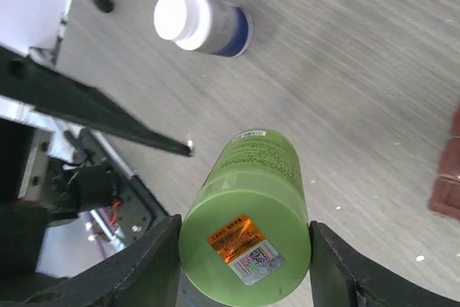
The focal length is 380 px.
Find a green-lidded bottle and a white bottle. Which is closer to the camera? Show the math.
Green-lidded bottle: pixel (243, 239), depth ≈ 13.3 cm
White bottle: pixel (207, 25), depth ≈ 32.7 cm
Depths: 13.3 < 32.7
Closer to the camera: green-lidded bottle
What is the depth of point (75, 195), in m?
0.49
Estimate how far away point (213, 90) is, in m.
0.42
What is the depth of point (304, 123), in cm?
35.6
